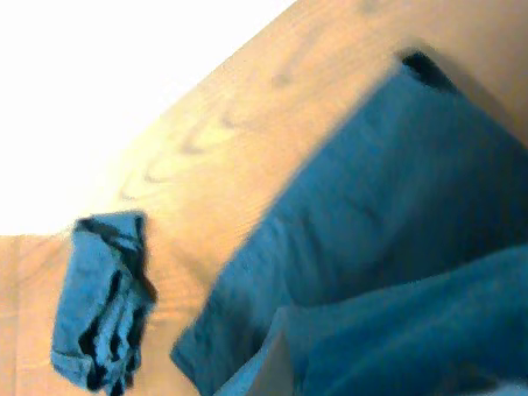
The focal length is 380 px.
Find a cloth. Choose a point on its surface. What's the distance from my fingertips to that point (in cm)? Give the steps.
Where the fingertips would meet: at (304, 346), depth: about 9.5 cm
Cloth: at (105, 304), depth: about 59.0 cm
Forward = object depth - fingertip depth = 59.0 - 9.5 = 49.5 cm
Right of the fingertips: about -31.4 cm
Down from the fingertips: about 11.7 cm
Total distance = sqrt(forward^2 + right^2 + down^2) = sqrt(49.5^2 + (-31.4)^2 + 11.7^2) = 59.8 cm
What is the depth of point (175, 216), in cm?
57.9
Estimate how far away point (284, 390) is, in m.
0.062
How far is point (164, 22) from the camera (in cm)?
48.0
